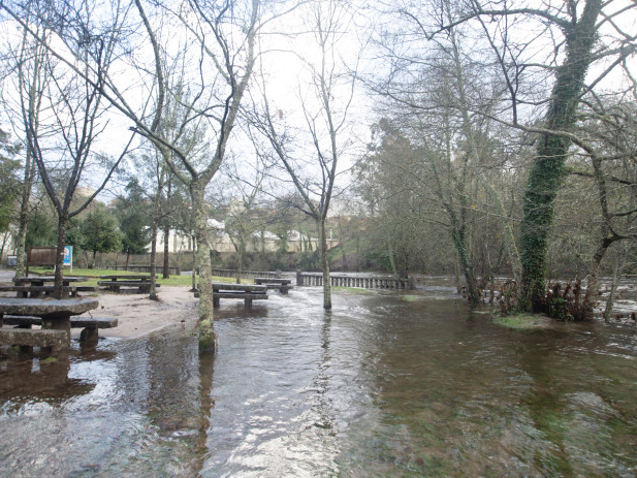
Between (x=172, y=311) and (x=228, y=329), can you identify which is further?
(x=172, y=311)

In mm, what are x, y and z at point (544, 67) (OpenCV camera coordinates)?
(3582, -2727, 6580)

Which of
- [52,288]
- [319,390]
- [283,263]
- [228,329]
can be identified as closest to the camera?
[319,390]

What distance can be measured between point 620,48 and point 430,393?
5.86m

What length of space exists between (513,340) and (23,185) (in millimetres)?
15428

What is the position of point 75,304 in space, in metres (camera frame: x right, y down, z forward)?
(-3.32, 0.89, 5.27)

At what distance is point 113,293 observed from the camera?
610 inches

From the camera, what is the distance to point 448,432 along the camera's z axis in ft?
12.0

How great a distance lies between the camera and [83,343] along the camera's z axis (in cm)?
658

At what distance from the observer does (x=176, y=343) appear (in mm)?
6992

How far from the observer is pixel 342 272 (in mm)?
41962

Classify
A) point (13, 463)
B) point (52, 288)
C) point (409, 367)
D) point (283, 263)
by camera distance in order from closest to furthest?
1. point (13, 463)
2. point (409, 367)
3. point (52, 288)
4. point (283, 263)

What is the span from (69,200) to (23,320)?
299 centimetres

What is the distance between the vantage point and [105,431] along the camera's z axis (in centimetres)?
335

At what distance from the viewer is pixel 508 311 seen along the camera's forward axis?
11218 mm

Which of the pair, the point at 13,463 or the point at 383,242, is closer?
the point at 13,463

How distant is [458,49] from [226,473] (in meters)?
9.02

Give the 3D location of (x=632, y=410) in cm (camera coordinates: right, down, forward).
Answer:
(324, 178, 434)

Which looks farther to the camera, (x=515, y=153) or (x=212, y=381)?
(x=515, y=153)

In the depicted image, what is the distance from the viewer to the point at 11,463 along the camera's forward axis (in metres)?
2.72

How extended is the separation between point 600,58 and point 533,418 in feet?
20.0

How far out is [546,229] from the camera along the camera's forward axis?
10.0 meters

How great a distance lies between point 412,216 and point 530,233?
584 cm
